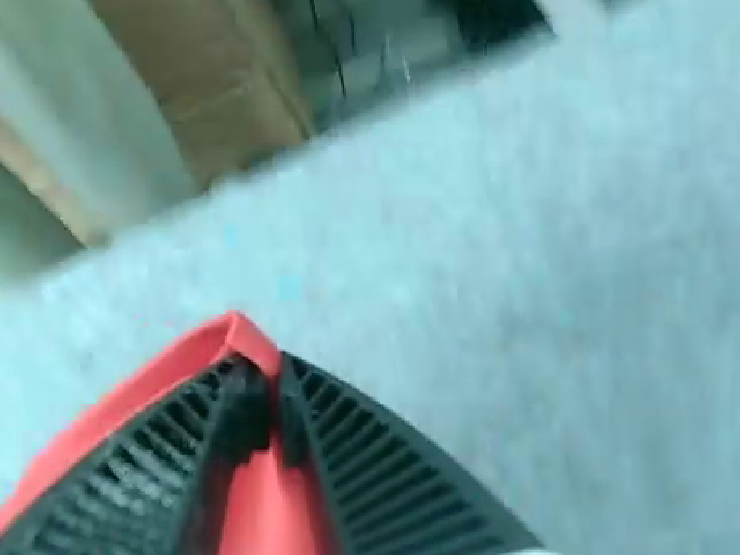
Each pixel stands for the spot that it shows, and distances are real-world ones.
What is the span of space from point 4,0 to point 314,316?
1.551 feet

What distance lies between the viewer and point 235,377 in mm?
122

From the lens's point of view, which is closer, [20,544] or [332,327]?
[20,544]

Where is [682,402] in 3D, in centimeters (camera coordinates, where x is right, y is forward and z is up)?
(12.3, 30.3, -4.9)

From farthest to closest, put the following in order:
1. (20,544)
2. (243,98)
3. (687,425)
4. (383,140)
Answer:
(243,98)
(383,140)
(687,425)
(20,544)

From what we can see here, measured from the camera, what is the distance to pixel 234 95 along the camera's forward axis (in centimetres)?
102.9

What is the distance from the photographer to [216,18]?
0.921 m

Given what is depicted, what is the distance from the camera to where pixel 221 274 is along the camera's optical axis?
428 mm

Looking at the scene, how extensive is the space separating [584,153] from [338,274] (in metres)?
0.137

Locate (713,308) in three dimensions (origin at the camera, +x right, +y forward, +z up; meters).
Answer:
(0.138, 0.307, -0.012)

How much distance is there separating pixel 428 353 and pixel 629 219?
0.358 feet

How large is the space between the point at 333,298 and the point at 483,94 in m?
0.133

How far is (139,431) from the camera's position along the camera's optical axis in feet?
0.349

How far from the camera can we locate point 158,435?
0.105m

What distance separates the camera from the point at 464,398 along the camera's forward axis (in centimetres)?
34.3

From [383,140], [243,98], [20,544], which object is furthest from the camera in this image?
[243,98]

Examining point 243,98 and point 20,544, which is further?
point 243,98

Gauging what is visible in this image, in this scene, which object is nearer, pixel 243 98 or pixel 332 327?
pixel 332 327

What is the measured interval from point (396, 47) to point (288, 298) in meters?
1.004

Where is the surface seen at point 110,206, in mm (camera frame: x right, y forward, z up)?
(-302, 828, 82)

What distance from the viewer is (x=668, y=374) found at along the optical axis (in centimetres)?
30.8

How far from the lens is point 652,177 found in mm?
332

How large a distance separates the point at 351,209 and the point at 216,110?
715mm
